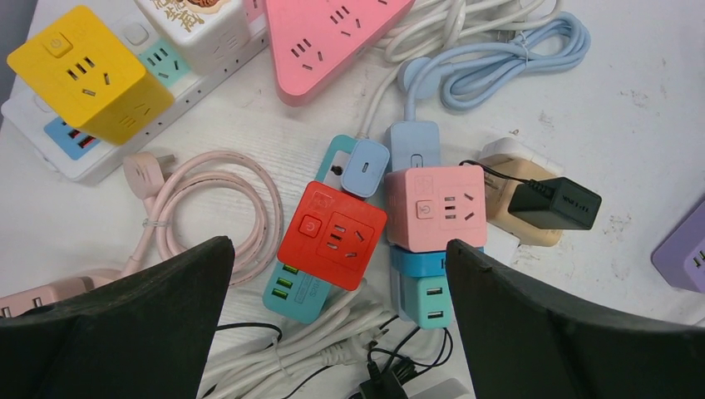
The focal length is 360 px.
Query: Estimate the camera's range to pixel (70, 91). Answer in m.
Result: I'd say 0.22 m.
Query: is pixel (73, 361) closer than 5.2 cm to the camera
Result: No
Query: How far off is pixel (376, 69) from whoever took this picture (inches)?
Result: That's 14 in.
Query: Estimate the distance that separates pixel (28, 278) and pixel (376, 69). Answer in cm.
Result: 35 cm or so.
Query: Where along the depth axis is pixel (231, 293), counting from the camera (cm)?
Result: Around 32 cm.
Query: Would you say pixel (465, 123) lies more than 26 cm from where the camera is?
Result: Yes
